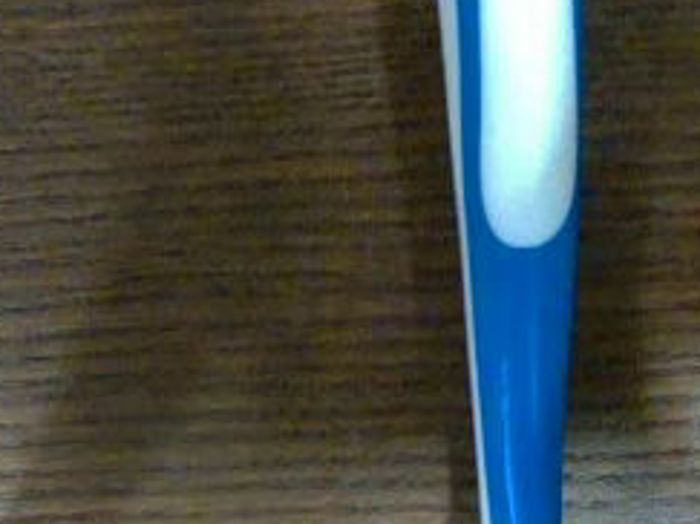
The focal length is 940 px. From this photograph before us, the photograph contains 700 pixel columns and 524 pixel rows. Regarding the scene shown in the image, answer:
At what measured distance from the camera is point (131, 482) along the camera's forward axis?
91mm

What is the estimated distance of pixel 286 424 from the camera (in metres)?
0.088

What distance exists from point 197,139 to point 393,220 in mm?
18

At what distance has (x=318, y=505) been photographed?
0.091 metres

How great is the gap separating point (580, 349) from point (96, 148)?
4.6cm

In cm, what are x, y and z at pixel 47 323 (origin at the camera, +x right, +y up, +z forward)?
(-2.7, -0.6, 8.7)

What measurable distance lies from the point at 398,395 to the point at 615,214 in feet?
0.084

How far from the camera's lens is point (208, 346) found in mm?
87

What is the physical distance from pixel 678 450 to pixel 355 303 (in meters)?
0.034

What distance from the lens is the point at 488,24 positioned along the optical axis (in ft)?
0.217

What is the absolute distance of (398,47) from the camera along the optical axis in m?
0.078

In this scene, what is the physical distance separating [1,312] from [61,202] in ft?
0.039

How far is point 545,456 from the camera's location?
0.076m

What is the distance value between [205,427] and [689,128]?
5.1 centimetres

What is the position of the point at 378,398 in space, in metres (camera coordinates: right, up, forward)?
(0.003, -0.013, 0.087)

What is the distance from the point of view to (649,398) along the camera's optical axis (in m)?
0.085

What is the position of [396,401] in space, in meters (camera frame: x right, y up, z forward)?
(0.004, -0.013, 0.087)

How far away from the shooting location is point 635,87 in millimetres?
77
